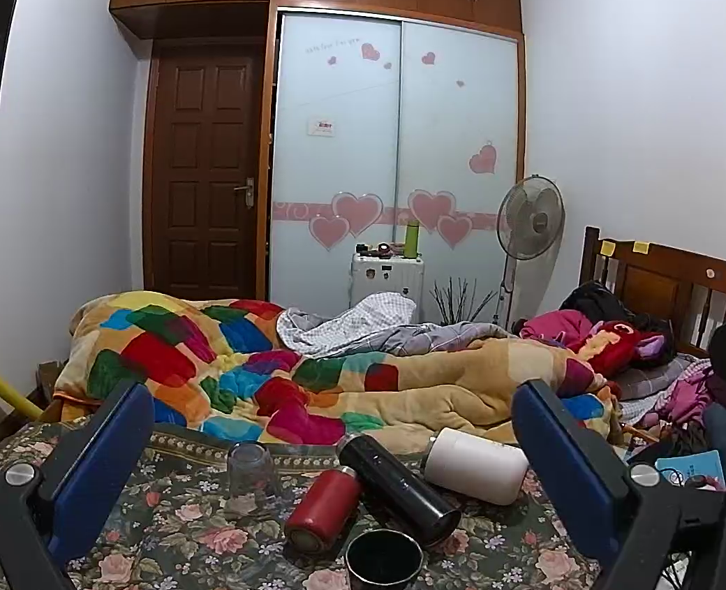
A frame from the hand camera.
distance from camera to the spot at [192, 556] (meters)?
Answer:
0.407 meters
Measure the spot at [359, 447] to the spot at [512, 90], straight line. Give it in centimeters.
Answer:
246.8 centimeters
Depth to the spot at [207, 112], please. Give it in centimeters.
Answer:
263.5 centimeters
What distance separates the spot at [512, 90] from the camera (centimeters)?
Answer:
232.2 centimeters
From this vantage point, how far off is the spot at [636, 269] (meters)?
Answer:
1.442 meters
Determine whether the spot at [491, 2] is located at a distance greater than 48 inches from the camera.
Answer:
yes
